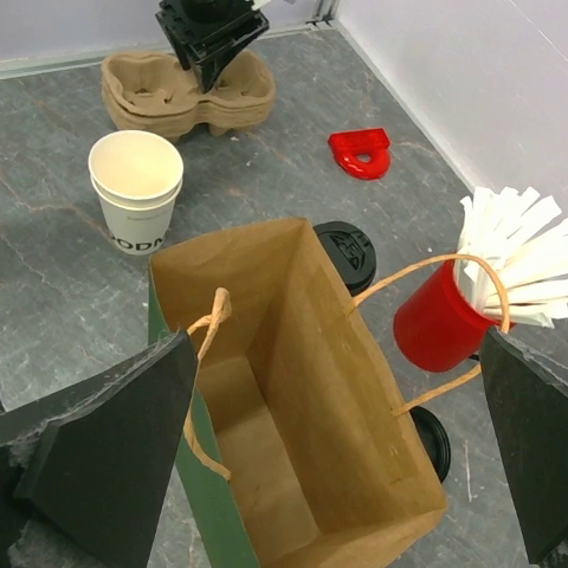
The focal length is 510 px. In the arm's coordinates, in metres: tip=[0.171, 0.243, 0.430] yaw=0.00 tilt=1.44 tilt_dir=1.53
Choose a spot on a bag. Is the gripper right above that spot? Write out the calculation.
Bag: pixel (328, 499)
Spot straight below the gripper: (203, 519)
Gap right in the image ≈ 0.104 m
Gap up in the image ≈ 0.013 m
Image right, in the arm's axes = (cos(yaw), sin(yaw)) = (cos(0.00), sin(0.00)) = (1.000, 0.000)
Image up, in the arm's axes = (-sin(yaw), cos(yaw)) = (0.000, 1.000)
Move = gap right × image right + gap up × image up = 0.104 × (1.000, 0.000) + 0.013 × (0.000, 1.000) = (0.104, 0.013) m
Target = tip + move = (0.171, 0.243) + (0.104, 0.013) = (0.275, 0.256) m
Length of the move = √(0.104² + 0.013²) = 0.105 m
Lined up (within 0.02 m)? 0.105 ≥ 0.02, so no
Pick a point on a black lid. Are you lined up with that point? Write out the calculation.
Black lid: pixel (346, 243)
Spot straight below the gripper: (203, 519)
Gap right in the image ≈ 0.103 m
Gap up in the image ≈ 0.267 m
Image right, in the arm's axes = (cos(yaw), sin(yaw)) = (cos(0.00), sin(0.00)) = (1.000, 0.000)
Image up, in the arm's axes = (-sin(yaw), cos(yaw)) = (0.000, 1.000)
Move = gap right × image right + gap up × image up = 0.103 × (1.000, 0.000) + 0.267 × (0.000, 1.000) = (0.103, 0.267) m
Target = tip + move = (0.171, 0.243) + (0.103, 0.267) = (0.274, 0.510) m
Length of the move = √(0.103² + 0.267²) = 0.286 m
Lined up (within 0.02 m)? 0.286 ≥ 0.02, so no
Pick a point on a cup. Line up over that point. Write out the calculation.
Cup: pixel (133, 162)
Spot straight below the gripper: (203, 519)
Gap right in the image ≈ -0.126 m
Gap up in the image ≈ 0.314 m
Image right, in the arm's axes = (cos(yaw), sin(yaw)) = (cos(0.00), sin(0.00)) = (1.000, 0.000)
Image up, in the arm's axes = (-sin(yaw), cos(yaw)) = (0.000, 1.000)
Move = gap right × image right + gap up × image up = -0.126 × (1.000, 0.000) + 0.314 × (0.000, 1.000) = (-0.126, 0.314) m
Target = tip + move = (0.171, 0.243) + (-0.126, 0.314) = (0.045, 0.557) m
Length of the move = √((-0.126)² + 0.314²) = 0.338 m
Lined up already (within 0.02 m)? 0.338 ≥ 0.02, so no
